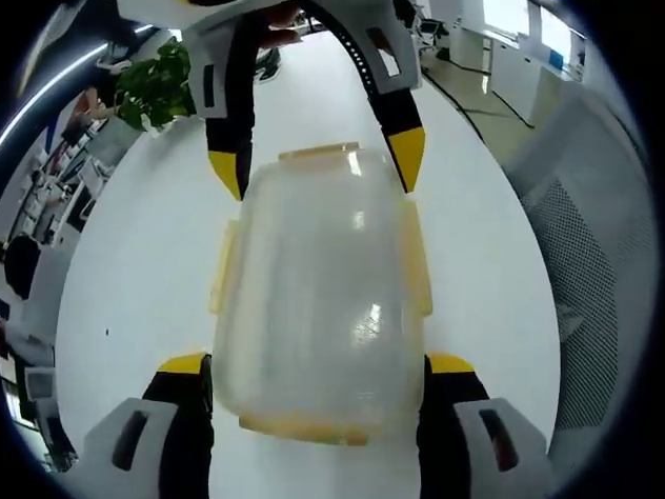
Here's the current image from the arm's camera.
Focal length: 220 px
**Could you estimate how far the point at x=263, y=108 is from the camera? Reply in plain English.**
The distance between the lens and the point at x=263, y=108 is 15.5 in.

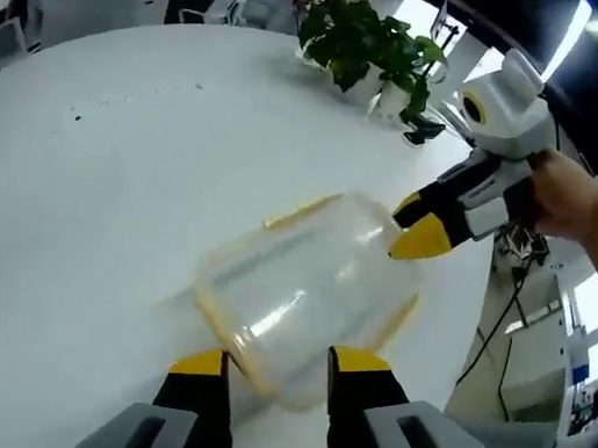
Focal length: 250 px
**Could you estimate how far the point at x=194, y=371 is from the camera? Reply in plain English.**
The distance between the lens and the point at x=194, y=371 is 3.1 in.

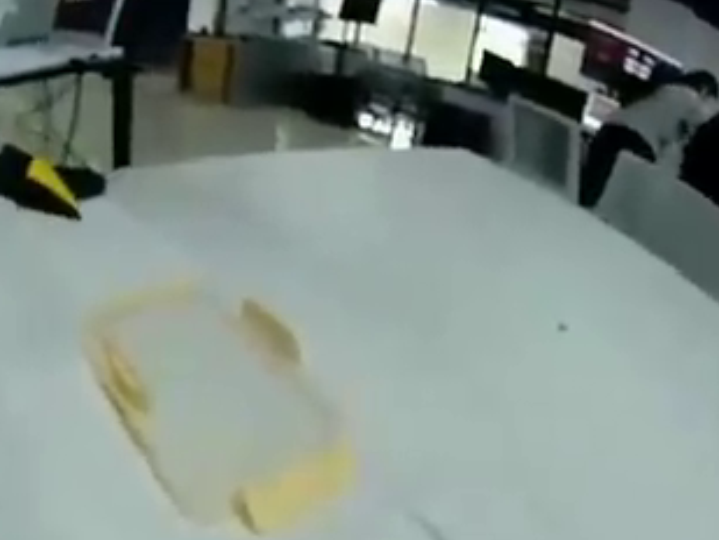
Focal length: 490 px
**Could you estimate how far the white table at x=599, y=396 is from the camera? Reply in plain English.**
The distance between the lens and the white table at x=599, y=396 is 15.2 in.

